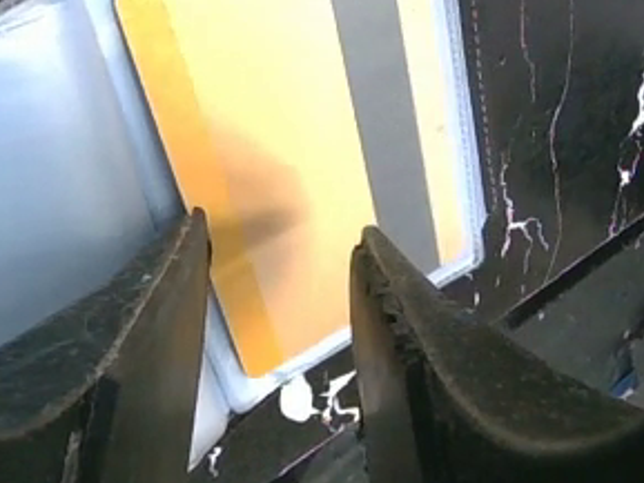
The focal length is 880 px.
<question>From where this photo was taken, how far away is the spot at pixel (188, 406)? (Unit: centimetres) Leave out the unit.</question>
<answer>13</answer>
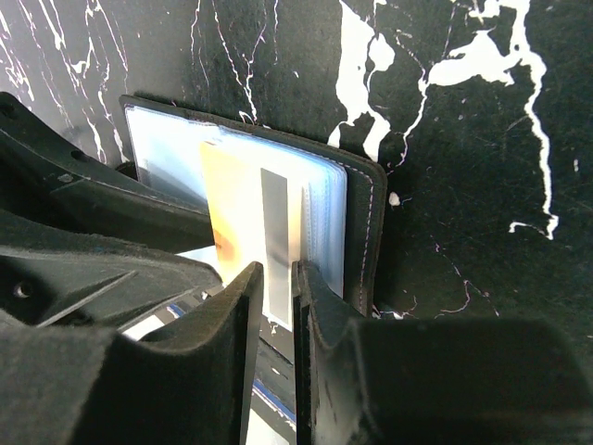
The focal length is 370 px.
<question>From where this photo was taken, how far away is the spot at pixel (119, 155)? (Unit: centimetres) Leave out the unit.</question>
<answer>24</answer>
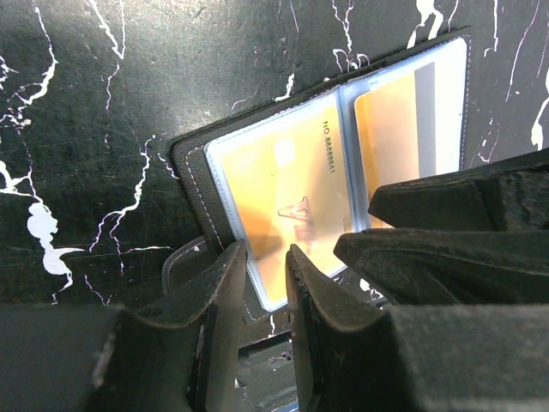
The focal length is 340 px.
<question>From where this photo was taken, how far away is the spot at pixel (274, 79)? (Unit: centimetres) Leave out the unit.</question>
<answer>13</answer>
